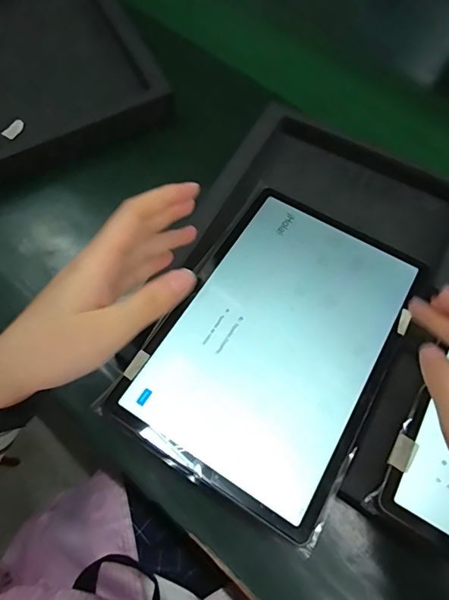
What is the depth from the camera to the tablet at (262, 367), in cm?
34.1
